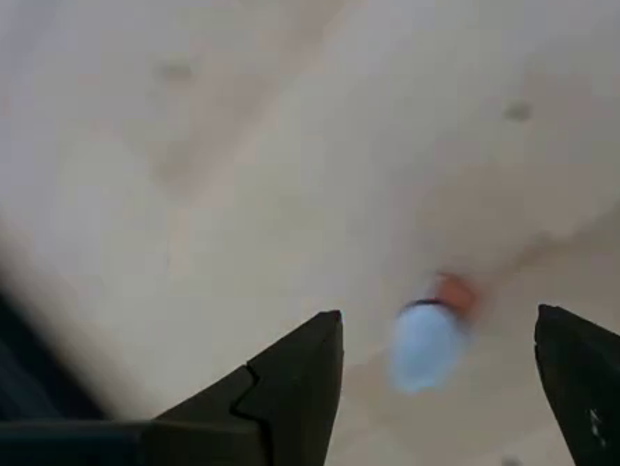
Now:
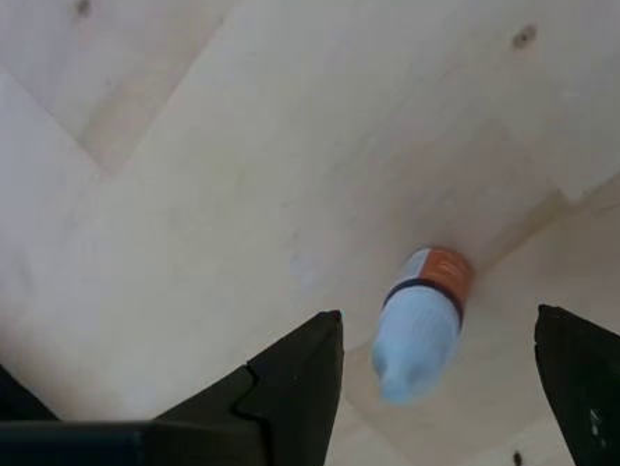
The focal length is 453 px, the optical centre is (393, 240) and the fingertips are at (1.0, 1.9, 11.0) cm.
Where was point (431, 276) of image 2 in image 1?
[439, 296]
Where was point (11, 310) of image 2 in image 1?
[77, 315]
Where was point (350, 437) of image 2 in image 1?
[359, 437]
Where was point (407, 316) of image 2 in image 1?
[417, 330]
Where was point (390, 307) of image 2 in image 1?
[402, 322]
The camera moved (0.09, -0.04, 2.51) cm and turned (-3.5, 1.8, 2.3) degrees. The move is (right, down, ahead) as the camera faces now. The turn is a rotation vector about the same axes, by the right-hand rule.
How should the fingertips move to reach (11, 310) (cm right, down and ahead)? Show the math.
Same point in image 1: (77, 315)
Lens distortion: small
Corrected for the turn = (77, 315) rotated by (3.5, -1.8, -2.3) degrees = (61, 301)
Parallax in x = 61 - 11 = 50 px
Pixels from centre = 61 - 393 = -332 px
Depth = (focal length * move right - pixels from centre * move ahead) / parallax = (453 * 0.09 - (-332) * 2.51) / 50 = (40.77 - (-833.32)) / 50 = 874.09 / 50 = 17.5 cm
Right of the camera: about -15.0 cm
Down from the camera: about 2.8 cm
Offset = (right, down, depth) - fingertips = (-15.0, 2.8, 17.5) - (1.0, 1.9, 11.0) = (-16.0, 0.9, 6.5) cm
Would closing now pinch that exact spot? no
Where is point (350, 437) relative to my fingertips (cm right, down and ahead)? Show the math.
Same point in image 1: (359, 437)
Lens distortion: small
Corrected for the turn = (359, 437) rotated by (3.5, -1.8, -2.3) degrees = (353, 407)
Parallax in y = 407 - 437 = -30 px
Pixels from centre = 407 - 240 = 167 px
Depth = (focal length * move down - pixels from centre * move ahead) / parallax = (453 * (-0.04) - 167 * 2.51) / (-30) = (-18.12 - 419.17) / (-30) = -437.29 / (-30) = 14.6 cm
Right of the camera = (x - centre x) * depth / focal length = (350 - 393) * 14.6 / 453 = -1.4 cm
Down from the camera = (y - centre y) * depth / focal length = (437 - 240) * 14.6 / 453 = 6.3 cm
Offset = (right, down, depth) - fingertips = (-1.4, 6.3, 14.6) - (1.0, 1.9, 11.0) = (-2.4, 4.4, 3.6) cm
Would closing now pinch that exact spot? no
